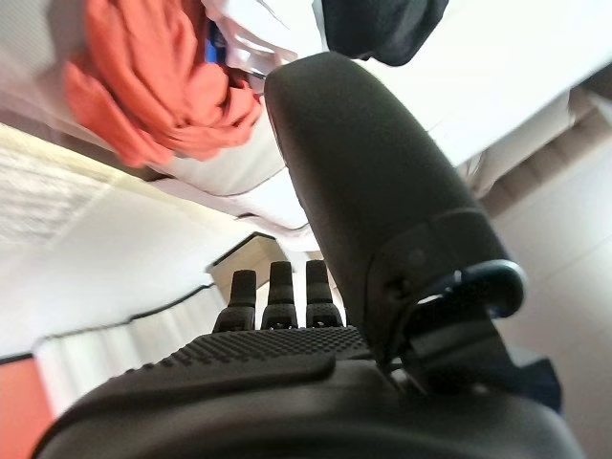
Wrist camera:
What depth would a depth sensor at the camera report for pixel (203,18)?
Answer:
Approximately 28.6 centimetres
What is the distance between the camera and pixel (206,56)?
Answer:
Approximately 31.1 centimetres
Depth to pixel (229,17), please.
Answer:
Approximately 26.9 centimetres
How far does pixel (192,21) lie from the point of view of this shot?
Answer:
Approximately 28.1 centimetres
